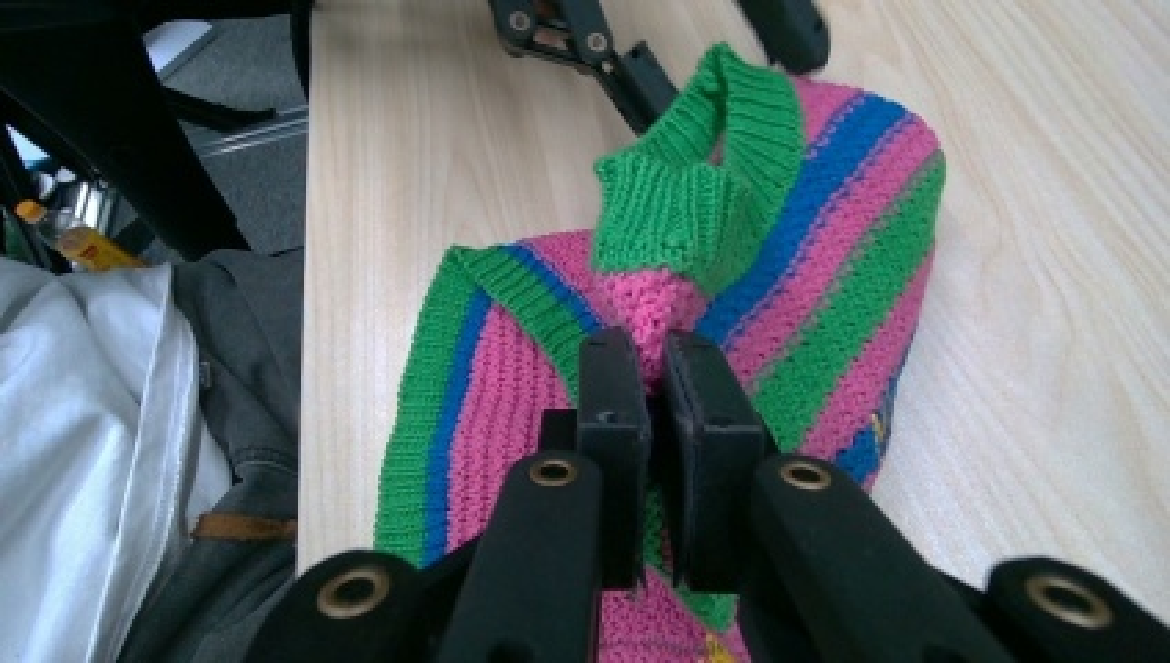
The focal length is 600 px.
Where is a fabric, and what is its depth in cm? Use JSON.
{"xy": [757, 247], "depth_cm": 16.1}
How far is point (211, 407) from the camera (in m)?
0.313
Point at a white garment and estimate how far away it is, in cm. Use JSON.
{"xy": [114, 471], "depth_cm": 25.8}
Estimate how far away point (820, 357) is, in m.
0.154
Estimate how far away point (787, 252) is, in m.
0.162
